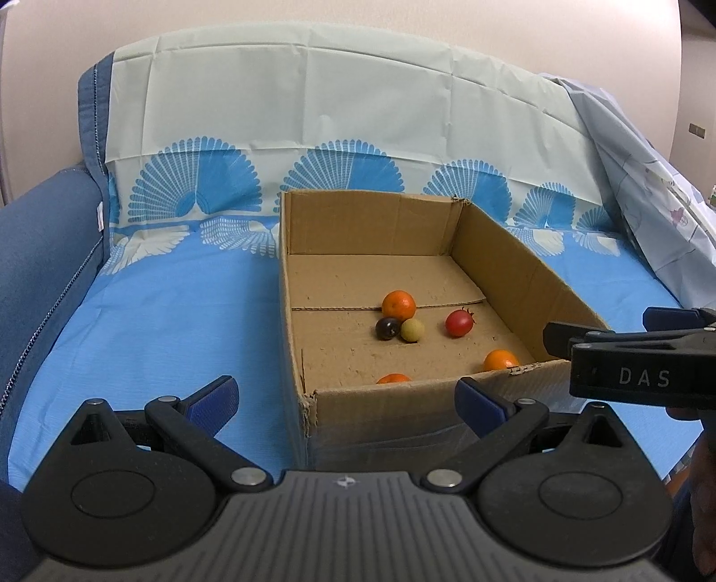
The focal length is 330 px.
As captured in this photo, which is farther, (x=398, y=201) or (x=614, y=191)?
(x=614, y=191)

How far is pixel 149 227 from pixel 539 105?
982 millimetres

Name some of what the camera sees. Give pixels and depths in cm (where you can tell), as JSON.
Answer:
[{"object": "orange mandarin", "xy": [398, 305], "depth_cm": 37.5}, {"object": "open cardboard box", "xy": [532, 278], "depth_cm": 35.0}, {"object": "orange fruit", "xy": [500, 360], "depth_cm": 30.1}, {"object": "sheet", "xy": [156, 323], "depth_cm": 38.2}, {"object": "dark plum", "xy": [388, 329], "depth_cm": 36.0}, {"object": "blue armrest", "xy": [40, 250]}]

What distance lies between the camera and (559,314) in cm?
30.6

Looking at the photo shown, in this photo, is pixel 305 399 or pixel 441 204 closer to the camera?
pixel 305 399

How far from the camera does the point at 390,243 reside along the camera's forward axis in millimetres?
507

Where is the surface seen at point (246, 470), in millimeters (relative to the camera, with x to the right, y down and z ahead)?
(-22, 36, 62)

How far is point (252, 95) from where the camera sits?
20.60 inches

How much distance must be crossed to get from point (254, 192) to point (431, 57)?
19.17 inches

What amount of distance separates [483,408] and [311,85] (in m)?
0.638

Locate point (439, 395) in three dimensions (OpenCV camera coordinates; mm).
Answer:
(52, 55, 182)

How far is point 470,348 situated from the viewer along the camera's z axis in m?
0.361

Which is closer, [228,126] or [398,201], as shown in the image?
[398,201]

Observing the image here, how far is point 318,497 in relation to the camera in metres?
0.054

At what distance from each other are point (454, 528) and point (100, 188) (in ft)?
2.307

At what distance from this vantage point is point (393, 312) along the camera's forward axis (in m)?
0.376

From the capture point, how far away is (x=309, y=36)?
501 millimetres

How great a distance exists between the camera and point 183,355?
0.347 m
